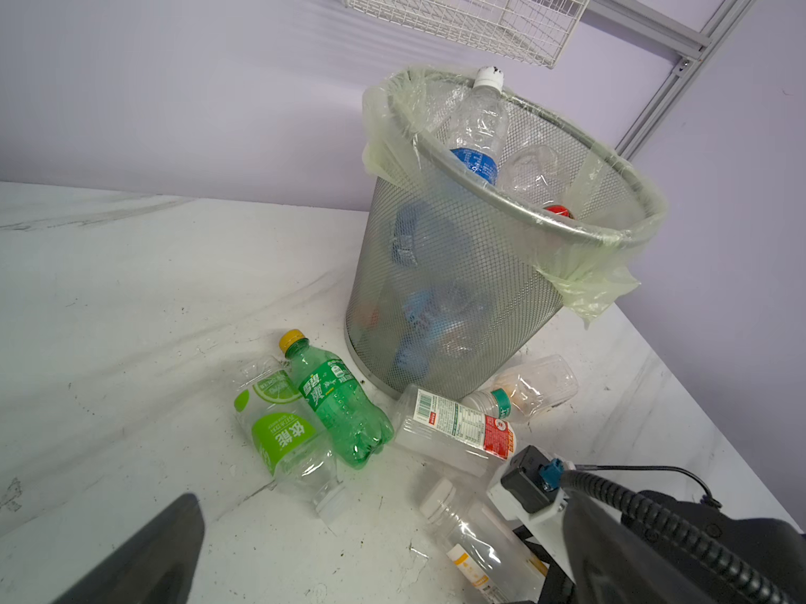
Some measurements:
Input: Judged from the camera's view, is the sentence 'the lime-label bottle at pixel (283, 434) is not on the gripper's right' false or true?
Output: True.
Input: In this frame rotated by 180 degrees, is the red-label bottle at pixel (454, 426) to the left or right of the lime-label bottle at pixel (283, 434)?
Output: Left.
